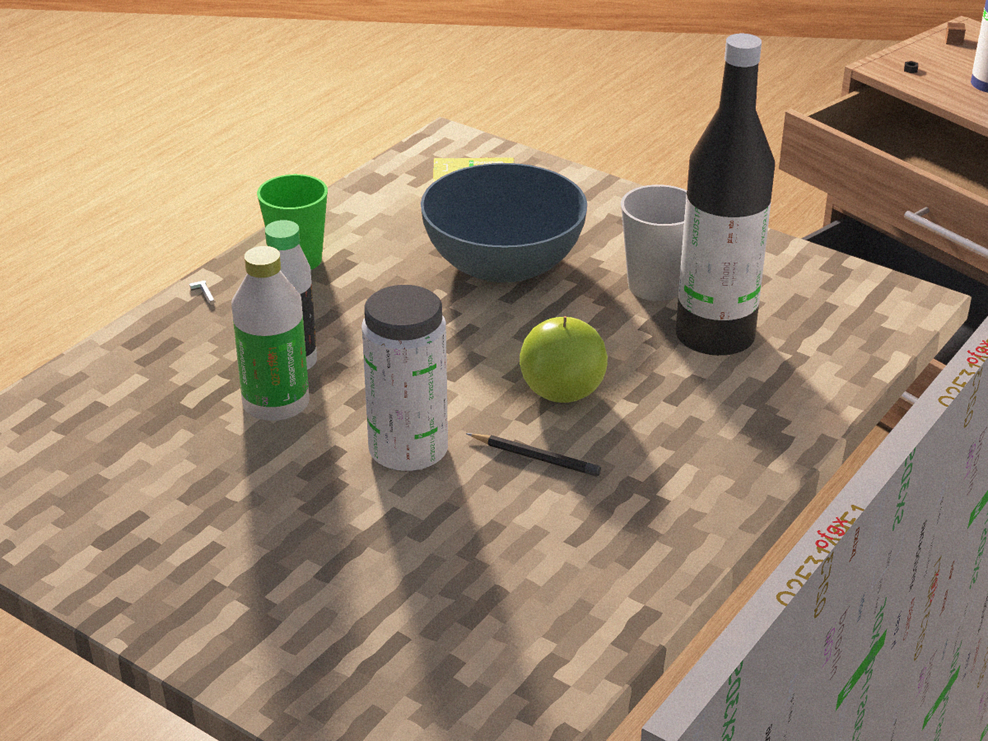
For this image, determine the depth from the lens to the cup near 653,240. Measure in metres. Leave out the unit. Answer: 1.58
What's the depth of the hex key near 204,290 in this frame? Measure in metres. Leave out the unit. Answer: 1.63
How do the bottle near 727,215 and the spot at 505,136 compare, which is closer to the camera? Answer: bottle near 727,215
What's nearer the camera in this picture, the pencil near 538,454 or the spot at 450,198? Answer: pencil near 538,454
